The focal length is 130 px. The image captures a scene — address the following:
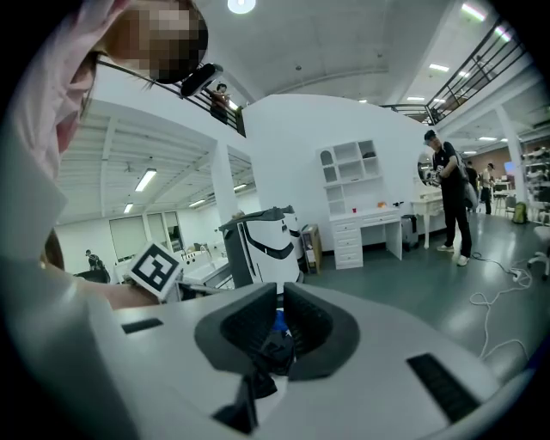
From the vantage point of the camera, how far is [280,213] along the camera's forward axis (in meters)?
1.388

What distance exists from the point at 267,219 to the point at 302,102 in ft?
8.256

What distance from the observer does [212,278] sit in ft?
4.487

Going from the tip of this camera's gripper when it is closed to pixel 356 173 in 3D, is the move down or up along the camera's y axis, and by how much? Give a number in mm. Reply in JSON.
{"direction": "up", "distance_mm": 791}

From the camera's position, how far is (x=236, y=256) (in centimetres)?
128.3

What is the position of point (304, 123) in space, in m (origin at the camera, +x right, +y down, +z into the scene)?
(0.486, -1.789, 2.087)

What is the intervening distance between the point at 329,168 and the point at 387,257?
65.77 inches

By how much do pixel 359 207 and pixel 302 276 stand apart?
1.460 meters

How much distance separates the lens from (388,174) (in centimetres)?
169.4

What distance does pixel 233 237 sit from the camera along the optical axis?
1.272 m

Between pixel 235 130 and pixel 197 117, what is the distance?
1.130 m

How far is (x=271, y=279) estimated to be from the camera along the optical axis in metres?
1.175

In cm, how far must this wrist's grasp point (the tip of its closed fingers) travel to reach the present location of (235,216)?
139.5

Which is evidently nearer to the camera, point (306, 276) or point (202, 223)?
point (306, 276)

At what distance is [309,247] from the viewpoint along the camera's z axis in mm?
1734

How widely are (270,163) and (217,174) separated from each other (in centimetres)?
108.4

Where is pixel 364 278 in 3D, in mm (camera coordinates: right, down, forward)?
(1060, 743, 1340)

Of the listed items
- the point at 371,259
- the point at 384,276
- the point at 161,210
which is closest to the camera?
the point at 384,276

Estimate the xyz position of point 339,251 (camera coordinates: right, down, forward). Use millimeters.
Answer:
(857, 460, 1690)

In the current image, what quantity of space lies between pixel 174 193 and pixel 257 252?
4.498 m

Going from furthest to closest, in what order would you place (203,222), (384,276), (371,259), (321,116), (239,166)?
(203,222), (239,166), (321,116), (371,259), (384,276)

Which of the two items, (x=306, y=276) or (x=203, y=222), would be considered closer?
(x=306, y=276)

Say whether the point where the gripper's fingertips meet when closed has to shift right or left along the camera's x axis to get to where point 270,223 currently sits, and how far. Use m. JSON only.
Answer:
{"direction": "left", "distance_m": 0.071}

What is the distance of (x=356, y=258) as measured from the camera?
1.619 metres

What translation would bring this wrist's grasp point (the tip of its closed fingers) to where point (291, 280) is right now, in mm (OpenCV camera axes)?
(143, 591, 1159)

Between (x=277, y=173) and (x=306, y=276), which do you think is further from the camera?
(x=277, y=173)

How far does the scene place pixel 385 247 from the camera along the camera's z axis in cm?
190.8
